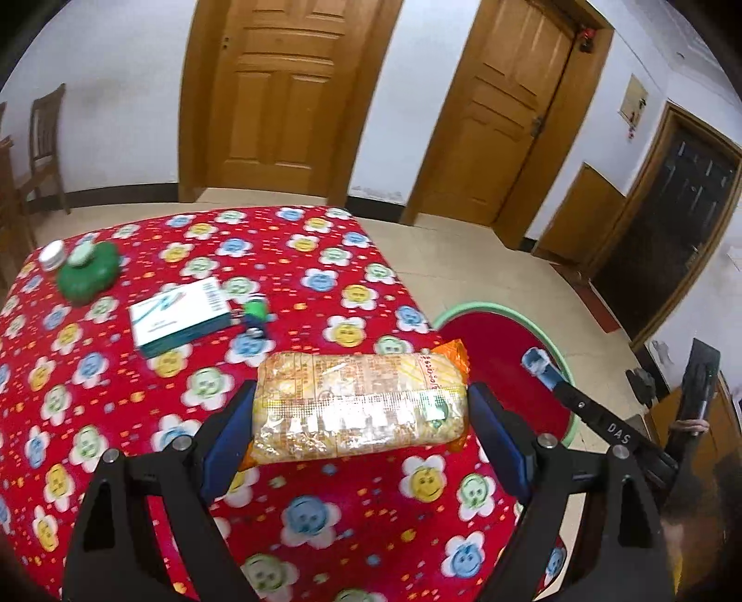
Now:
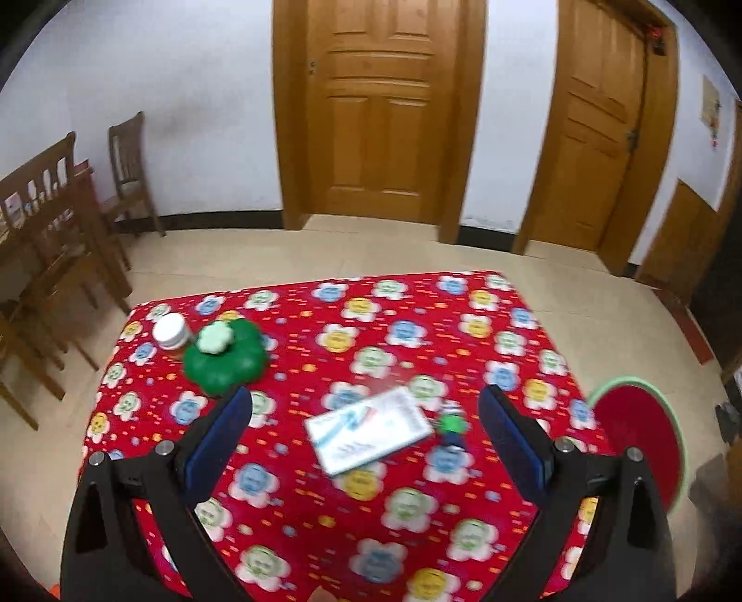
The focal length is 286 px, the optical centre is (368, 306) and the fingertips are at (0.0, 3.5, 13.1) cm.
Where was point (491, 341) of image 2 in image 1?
[316, 254]
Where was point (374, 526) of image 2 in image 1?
[175, 402]
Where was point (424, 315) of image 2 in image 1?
[255, 234]
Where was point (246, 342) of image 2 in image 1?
[104, 257]
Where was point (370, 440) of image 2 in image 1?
[175, 317]
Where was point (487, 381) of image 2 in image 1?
[302, 283]
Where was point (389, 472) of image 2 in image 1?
[194, 352]
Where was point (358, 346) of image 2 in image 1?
[191, 257]
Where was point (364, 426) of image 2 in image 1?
[173, 306]
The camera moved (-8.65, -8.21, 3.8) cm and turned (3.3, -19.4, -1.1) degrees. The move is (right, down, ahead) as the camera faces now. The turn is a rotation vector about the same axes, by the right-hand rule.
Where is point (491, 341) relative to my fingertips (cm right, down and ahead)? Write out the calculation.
Same point in image 1: (316, 254)
Lens distortion: too large to triangulate
Depth by eye ≈ 30.2 cm
Right of the camera ≈ 14.1 cm
Down from the camera ≈ 4.0 cm
Offset = (right, down, depth) − fingertips = (14.1, 4.0, 30.2) − (0.0, 3.5, 13.1) = (14.1, 0.5, 17.1) cm
Would the fingertips close on that exact spot? no
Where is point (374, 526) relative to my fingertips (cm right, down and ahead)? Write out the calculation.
Same point in image 1: (175, 402)
Lens distortion: too large to triangulate
Depth by eye ≈ 16.4 cm
Right of the camera ≈ 0.5 cm
Down from the camera ≈ 16.2 cm
Offset = (right, down, depth) − fingertips = (0.5, 16.2, 16.4) − (0.0, 3.5, 13.1) = (0.5, 12.7, 3.3) cm
Would the fingertips close on that exact spot? no
